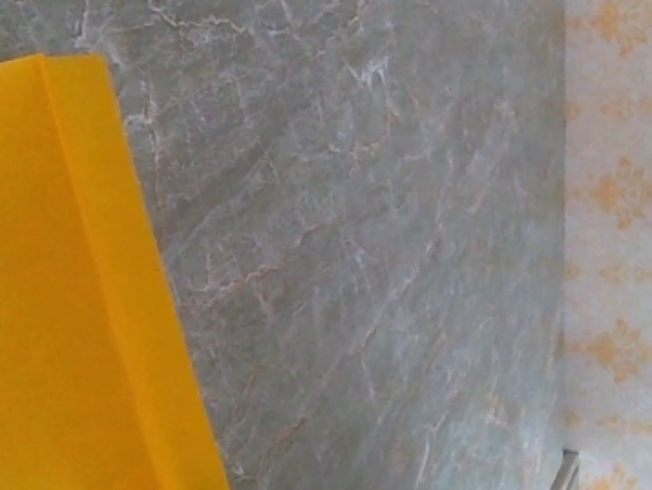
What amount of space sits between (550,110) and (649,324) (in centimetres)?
23.0

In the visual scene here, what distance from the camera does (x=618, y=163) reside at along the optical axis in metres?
0.632

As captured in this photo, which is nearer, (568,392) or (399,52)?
(399,52)

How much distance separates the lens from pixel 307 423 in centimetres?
24.0

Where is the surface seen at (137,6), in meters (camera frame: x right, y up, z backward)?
(-0.043, 0.055, -0.163)

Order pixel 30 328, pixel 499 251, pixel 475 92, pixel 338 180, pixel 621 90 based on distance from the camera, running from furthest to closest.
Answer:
pixel 621 90 → pixel 499 251 → pixel 475 92 → pixel 338 180 → pixel 30 328

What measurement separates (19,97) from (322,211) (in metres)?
0.132

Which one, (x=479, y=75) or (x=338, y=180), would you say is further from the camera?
(x=479, y=75)

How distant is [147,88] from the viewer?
16.6cm

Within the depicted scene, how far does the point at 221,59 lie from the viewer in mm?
191

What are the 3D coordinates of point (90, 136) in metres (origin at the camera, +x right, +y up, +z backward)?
(-0.044, 0.020, -0.131)

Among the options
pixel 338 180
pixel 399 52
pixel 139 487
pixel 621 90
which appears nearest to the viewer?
pixel 139 487

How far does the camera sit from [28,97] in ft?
0.410

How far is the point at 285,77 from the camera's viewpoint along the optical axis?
0.220 m

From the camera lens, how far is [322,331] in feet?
0.809

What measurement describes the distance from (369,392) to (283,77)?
12.9cm

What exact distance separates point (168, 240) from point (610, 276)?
56.0 centimetres

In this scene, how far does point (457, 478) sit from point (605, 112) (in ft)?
1.218

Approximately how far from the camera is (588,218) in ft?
2.139

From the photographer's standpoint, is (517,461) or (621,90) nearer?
(517,461)

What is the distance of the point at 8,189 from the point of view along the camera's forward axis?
121 millimetres

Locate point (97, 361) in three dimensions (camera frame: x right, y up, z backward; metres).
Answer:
(-0.045, -0.023, -0.137)

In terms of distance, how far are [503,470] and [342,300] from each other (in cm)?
26.4
